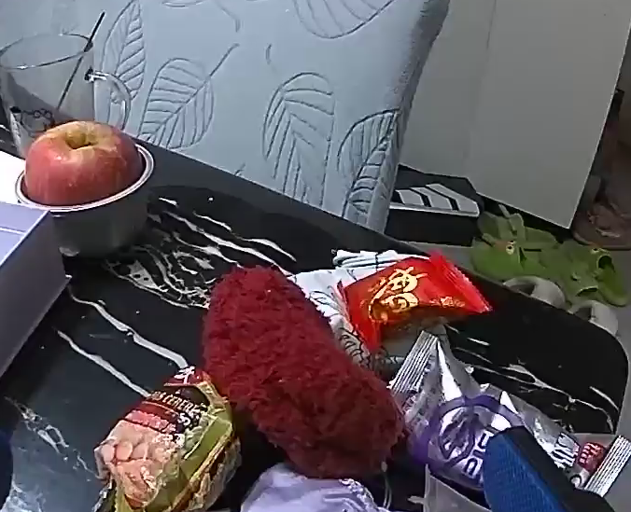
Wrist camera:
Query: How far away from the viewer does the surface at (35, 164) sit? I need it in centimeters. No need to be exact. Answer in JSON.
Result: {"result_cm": 33}
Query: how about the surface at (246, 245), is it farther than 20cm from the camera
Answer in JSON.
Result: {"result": true}
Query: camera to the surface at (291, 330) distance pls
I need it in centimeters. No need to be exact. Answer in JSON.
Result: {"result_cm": 23}
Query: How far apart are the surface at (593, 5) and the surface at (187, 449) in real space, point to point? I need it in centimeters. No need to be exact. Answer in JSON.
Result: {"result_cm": 152}
